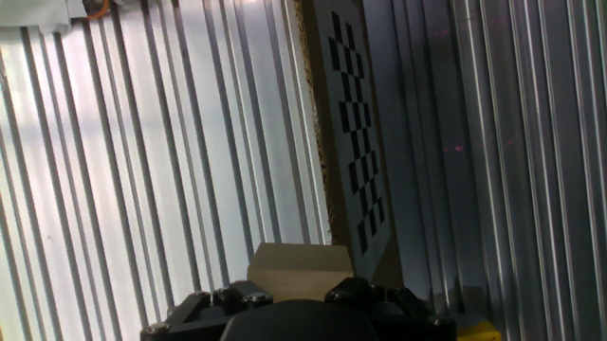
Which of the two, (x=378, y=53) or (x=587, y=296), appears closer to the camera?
(x=378, y=53)

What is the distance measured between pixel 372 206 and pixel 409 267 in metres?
0.176

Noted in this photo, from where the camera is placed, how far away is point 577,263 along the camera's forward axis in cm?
60.9

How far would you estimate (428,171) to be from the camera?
0.591 meters

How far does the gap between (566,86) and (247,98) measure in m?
0.435

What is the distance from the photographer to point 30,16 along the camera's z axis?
0.537 meters

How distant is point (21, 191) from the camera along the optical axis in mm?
573

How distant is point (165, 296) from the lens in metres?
0.593

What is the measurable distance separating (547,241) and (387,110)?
0.960ft

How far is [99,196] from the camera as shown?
0.578m

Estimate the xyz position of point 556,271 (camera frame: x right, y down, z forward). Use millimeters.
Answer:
(353, 148, 609)

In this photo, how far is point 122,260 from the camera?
58.7 centimetres

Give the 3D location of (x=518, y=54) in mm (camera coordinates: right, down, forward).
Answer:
(286, -152, 582)

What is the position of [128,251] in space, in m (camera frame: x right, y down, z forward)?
(-0.242, 0.116, 0.586)

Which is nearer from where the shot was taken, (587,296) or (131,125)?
(131,125)

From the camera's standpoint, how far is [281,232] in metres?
0.591

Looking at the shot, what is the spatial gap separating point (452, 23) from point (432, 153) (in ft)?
0.579

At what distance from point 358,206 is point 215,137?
25.0 centimetres

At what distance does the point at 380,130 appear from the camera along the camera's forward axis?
58.5 centimetres

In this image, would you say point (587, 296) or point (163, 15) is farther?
point (587, 296)

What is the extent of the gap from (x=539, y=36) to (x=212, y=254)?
533 mm
